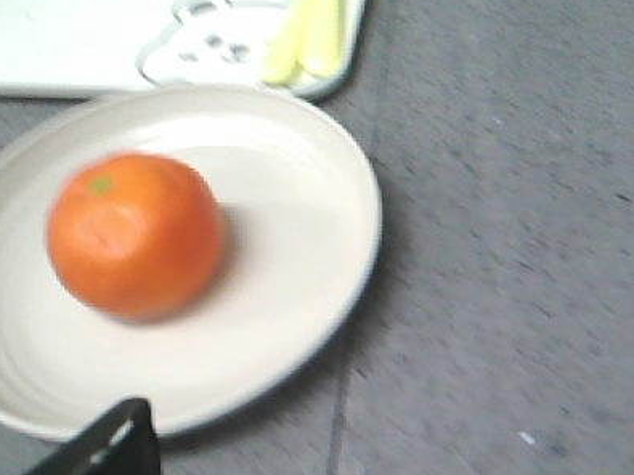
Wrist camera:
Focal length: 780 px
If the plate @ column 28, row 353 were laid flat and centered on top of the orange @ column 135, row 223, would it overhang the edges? yes
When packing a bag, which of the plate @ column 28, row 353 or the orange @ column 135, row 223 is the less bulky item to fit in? the orange
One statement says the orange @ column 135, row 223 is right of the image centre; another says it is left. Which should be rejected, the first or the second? the first
